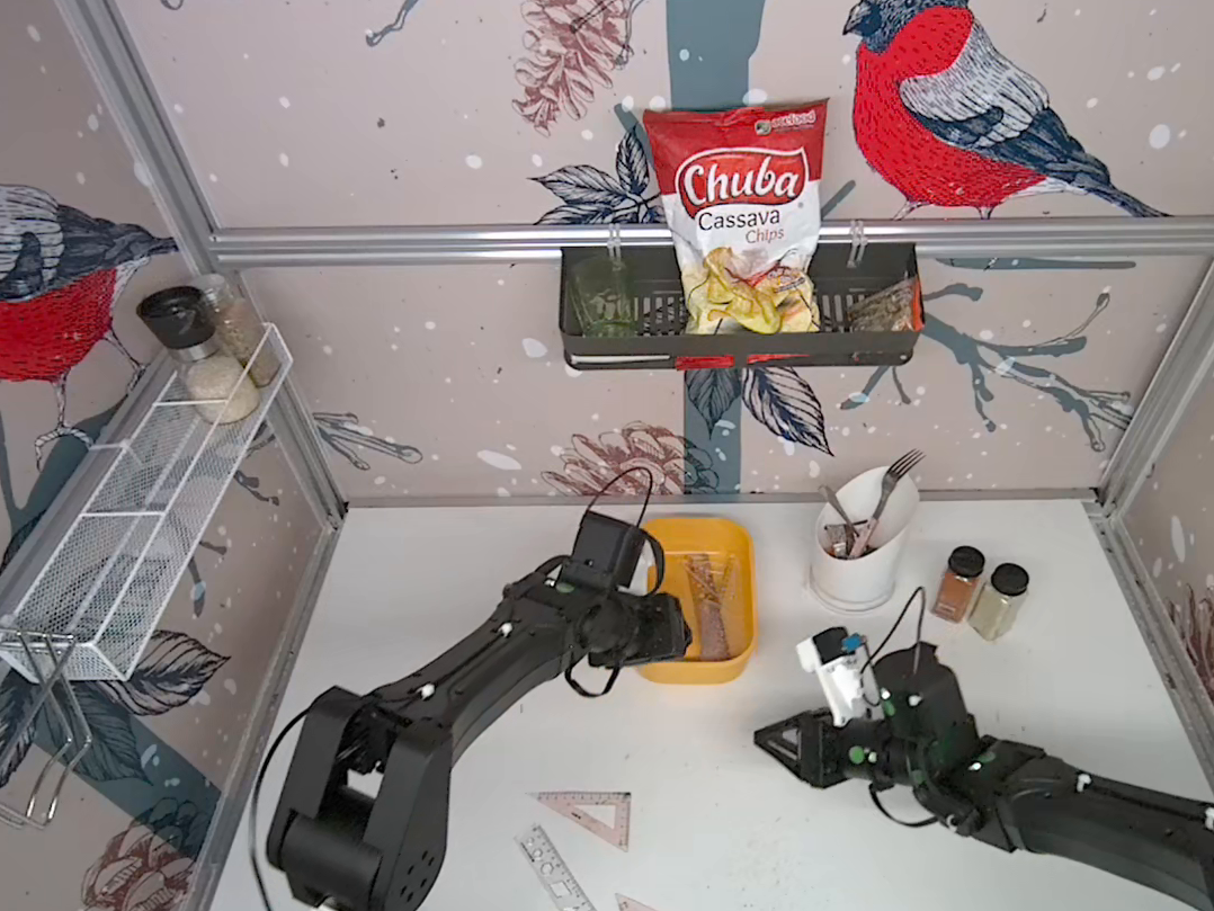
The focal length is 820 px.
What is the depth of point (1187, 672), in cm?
109.1
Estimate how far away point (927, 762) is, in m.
0.679
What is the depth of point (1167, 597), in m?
1.148
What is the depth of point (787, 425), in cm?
120.2
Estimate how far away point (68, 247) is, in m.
0.774
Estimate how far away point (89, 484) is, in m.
0.750
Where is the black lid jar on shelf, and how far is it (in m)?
(184, 318), 0.788 m
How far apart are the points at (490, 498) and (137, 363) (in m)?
0.509
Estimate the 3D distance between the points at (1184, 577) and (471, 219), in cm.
102.6
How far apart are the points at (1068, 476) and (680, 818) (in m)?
0.799
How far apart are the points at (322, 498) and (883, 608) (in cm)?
83.8
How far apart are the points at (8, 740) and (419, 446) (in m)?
0.636
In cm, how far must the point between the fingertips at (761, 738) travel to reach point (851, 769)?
12.0
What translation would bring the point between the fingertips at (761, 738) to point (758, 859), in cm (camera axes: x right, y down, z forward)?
0.0, 13.9, 3.3
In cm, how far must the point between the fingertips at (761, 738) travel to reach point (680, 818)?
14.5
